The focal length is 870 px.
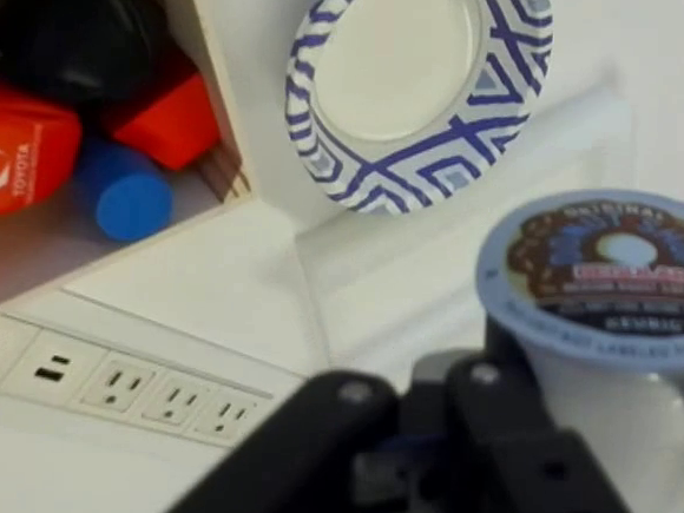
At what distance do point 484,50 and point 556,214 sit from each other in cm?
31.3

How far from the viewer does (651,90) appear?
552 millimetres

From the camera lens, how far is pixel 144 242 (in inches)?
13.54

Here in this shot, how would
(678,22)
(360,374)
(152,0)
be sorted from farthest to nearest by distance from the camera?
1. (678,22)
2. (152,0)
3. (360,374)

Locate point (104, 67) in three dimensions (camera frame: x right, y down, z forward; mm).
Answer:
(-83, -67, 315)

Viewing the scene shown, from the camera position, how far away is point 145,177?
337 millimetres

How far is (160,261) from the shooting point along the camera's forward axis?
438 millimetres

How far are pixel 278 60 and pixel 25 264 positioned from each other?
146 mm

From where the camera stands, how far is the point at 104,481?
508 millimetres

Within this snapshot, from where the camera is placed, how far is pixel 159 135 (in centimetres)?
34.1

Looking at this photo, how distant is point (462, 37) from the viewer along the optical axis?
1.466ft

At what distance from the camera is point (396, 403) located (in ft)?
0.410

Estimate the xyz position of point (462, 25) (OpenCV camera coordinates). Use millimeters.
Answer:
(63, -120, 442)

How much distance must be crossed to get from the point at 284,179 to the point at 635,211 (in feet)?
0.981

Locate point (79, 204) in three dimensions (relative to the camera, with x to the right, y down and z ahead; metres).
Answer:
(-0.101, -0.020, 0.351)

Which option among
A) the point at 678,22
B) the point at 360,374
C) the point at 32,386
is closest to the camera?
the point at 360,374

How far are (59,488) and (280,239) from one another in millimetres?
182

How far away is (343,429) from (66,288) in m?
0.331

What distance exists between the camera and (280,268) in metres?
0.480

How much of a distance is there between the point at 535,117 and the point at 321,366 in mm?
202

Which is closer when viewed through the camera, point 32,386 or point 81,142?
point 81,142

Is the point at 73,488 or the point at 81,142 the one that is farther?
the point at 73,488

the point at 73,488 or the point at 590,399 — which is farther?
the point at 73,488
